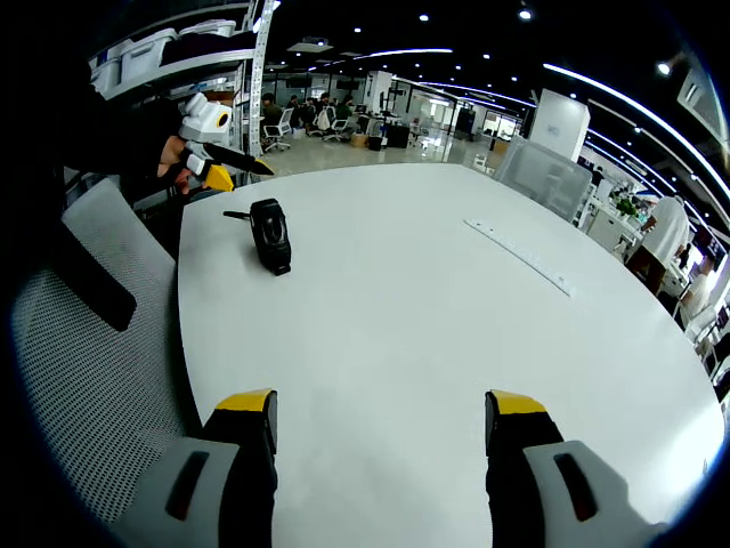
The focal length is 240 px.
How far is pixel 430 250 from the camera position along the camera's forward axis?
41.4 cm

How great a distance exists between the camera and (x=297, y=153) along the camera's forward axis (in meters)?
3.384

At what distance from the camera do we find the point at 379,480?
0.151 metres

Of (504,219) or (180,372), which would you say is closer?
(180,372)

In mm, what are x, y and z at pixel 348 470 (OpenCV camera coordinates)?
(-22, 158, 155)

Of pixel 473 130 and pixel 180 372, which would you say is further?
pixel 473 130

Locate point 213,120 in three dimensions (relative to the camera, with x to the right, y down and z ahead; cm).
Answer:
(-24.1, -24.1, 24.3)

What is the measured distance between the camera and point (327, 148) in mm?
3697

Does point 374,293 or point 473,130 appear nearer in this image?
point 374,293

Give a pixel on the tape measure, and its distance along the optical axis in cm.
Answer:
(270,236), 30.6 cm

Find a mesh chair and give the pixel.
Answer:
(80,378)

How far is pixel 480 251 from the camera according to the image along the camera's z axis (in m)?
0.440

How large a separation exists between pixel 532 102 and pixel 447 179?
18.535ft

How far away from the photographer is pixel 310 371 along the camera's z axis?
224 mm

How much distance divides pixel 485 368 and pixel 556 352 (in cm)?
13.7

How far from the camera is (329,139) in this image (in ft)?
13.717

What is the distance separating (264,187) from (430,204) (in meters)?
0.439

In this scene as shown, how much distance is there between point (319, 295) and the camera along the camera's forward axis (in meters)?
0.304

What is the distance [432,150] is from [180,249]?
193.56 inches
